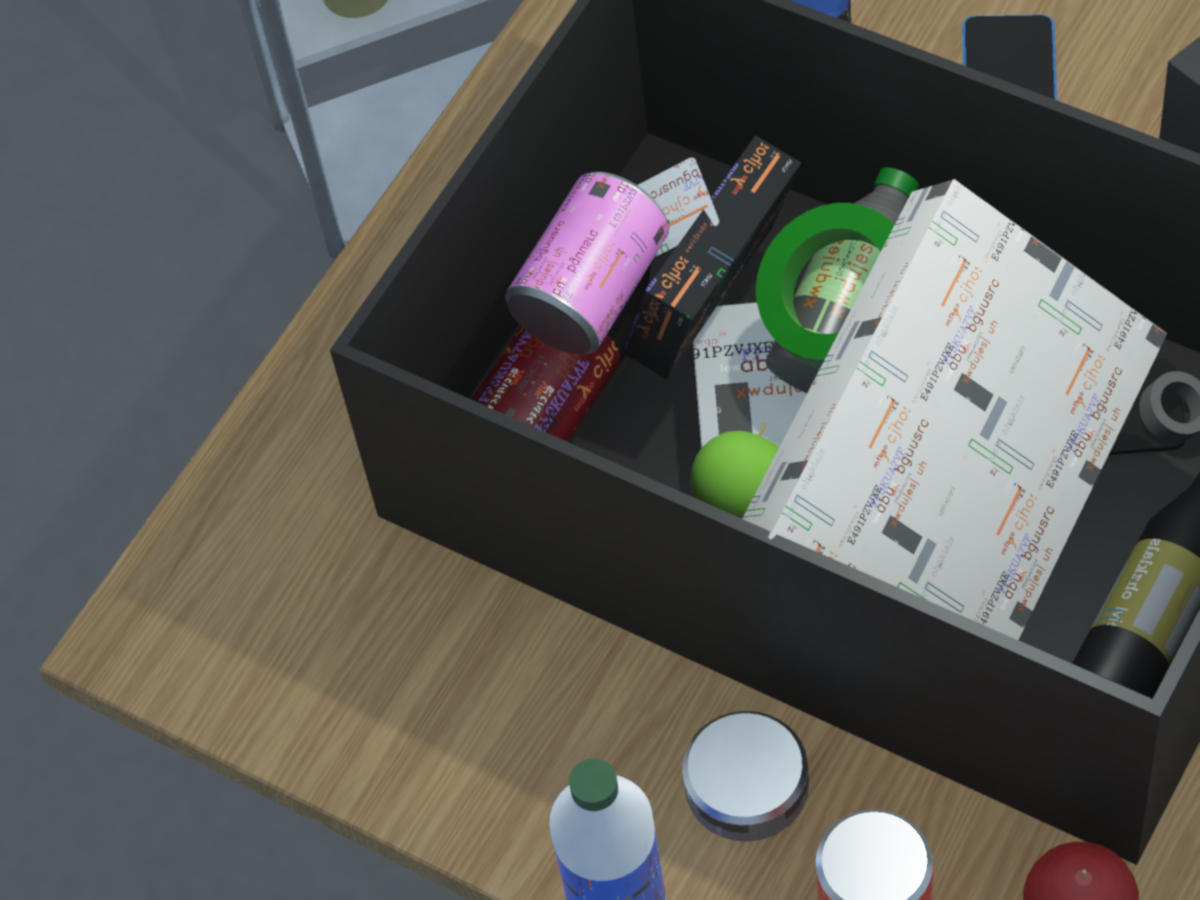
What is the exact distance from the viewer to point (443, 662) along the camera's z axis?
2162 millimetres

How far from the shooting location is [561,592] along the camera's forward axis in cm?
216.8

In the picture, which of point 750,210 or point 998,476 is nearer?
point 998,476

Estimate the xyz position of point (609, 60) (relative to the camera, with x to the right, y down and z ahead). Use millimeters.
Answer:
(7, -288, 2261)

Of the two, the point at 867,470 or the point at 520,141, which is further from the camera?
the point at 520,141

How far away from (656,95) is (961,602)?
21.47 inches

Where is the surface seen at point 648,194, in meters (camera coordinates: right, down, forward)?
(0.034, -0.177, 2.118)

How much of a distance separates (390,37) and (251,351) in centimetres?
44.6

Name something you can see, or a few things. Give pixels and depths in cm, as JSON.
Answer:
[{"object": "bottle", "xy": [605, 837], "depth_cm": 190.9}, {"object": "can", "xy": [587, 263], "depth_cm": 208.7}]

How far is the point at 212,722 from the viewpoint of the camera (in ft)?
7.06

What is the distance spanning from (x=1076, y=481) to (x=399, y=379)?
455mm

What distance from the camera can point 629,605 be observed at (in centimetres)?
212.5

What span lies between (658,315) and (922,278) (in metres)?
0.22

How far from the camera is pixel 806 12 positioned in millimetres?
2162

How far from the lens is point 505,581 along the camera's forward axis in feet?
7.19

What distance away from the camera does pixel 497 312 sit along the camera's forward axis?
2.26 meters

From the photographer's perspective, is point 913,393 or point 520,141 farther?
point 520,141

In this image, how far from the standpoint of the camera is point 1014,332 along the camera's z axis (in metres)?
2.02
